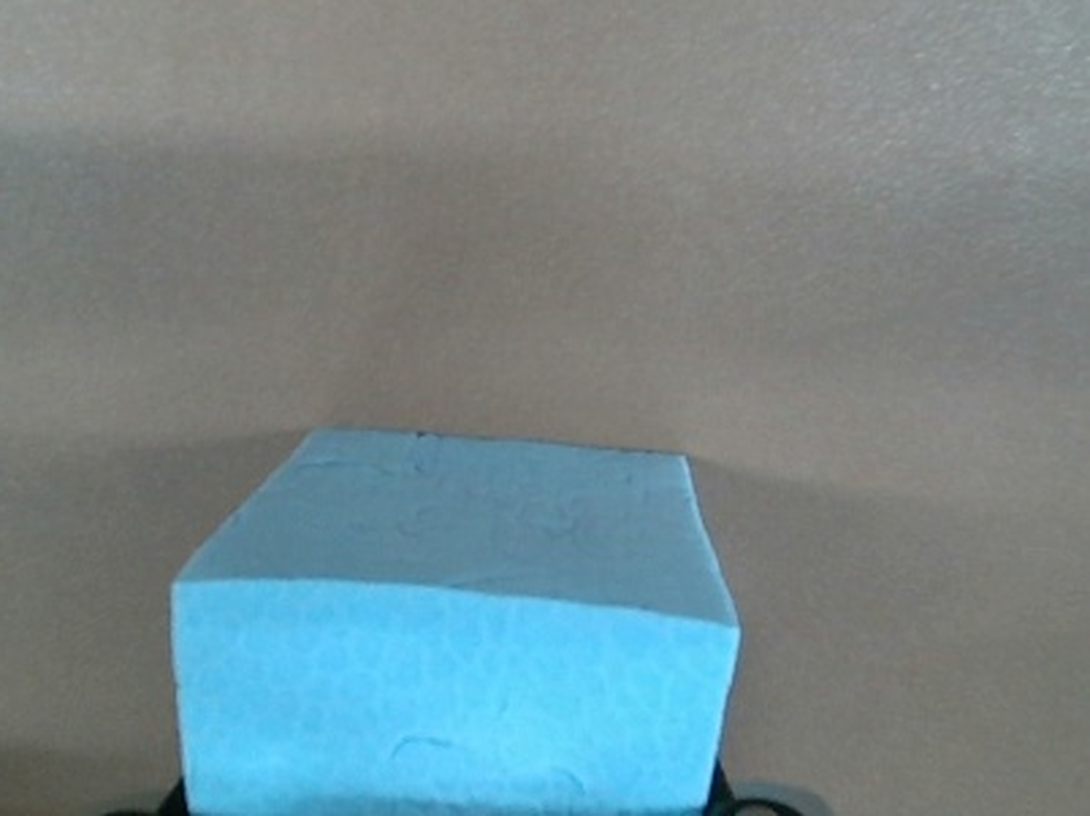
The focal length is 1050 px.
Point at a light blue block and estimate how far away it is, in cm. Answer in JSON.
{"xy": [454, 649], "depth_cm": 11.8}
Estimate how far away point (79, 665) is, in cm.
17.6
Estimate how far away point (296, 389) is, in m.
0.17
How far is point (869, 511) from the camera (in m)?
0.17
